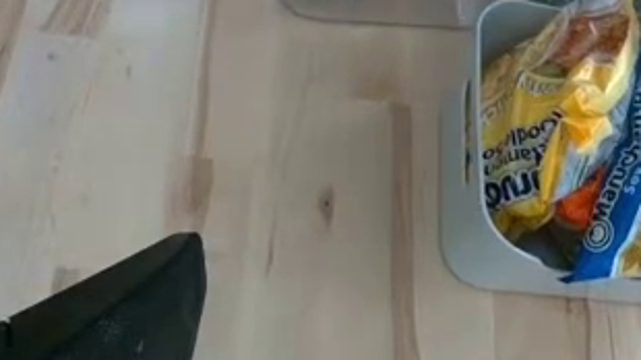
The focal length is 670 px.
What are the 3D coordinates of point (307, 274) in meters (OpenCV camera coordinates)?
(-0.006, 0.048, 0.349)

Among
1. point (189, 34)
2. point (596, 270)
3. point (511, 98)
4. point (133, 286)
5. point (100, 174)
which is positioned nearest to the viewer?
point (133, 286)

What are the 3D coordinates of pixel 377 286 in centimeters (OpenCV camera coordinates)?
(3.0, 5.5, 35.2)

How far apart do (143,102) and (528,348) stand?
24.4 centimetres

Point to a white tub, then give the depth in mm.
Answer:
[482,228], 305 mm

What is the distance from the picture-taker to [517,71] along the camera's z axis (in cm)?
32.4

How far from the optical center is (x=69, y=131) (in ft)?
1.18

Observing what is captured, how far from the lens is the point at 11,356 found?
0.07 metres

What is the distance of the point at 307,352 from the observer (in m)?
0.34

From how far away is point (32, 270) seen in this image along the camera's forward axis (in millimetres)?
330

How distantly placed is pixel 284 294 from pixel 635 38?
0.685ft

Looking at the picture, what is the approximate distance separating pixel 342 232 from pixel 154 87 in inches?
5.08

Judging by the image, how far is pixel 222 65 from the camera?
0.39 m

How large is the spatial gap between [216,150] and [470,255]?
0.14 m

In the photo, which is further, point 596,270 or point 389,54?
point 389,54

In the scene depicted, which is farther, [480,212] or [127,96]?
[127,96]

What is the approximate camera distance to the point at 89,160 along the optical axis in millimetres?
355

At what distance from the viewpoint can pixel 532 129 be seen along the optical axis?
299 mm
